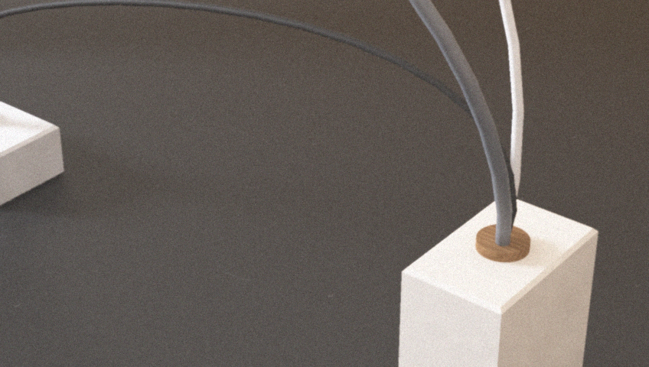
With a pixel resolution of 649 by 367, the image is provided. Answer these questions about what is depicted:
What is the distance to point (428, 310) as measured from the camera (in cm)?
64.9

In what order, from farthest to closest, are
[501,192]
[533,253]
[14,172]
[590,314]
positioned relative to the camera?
[14,172] → [590,314] → [533,253] → [501,192]

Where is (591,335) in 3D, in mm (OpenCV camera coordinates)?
(143, 81, 766)

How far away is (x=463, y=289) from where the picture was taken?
2.080 ft

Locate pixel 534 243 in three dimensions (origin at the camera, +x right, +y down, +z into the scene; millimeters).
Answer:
(98, 28, 666)

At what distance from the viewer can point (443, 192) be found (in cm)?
89.3

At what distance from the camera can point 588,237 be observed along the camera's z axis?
67.3cm

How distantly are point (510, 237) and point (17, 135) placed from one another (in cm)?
36.2

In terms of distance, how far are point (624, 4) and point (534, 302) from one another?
55.3 cm

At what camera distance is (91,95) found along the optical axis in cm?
100.5

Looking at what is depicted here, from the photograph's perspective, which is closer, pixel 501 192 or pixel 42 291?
pixel 501 192

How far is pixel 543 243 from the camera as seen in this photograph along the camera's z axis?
66.6 centimetres

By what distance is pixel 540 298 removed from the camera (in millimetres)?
650

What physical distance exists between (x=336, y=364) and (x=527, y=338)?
0.420ft

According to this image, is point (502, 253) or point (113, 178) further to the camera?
point (113, 178)

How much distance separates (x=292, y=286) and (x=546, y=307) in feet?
0.621

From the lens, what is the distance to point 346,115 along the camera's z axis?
0.981m

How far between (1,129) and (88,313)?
0.541 ft

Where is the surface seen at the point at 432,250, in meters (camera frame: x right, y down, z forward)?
(0.050, 0.031, 0.661)

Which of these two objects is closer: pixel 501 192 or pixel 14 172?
pixel 501 192

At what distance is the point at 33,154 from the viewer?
2.900 ft

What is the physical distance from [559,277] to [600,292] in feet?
0.491

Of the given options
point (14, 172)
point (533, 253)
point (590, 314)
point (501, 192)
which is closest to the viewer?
point (501, 192)
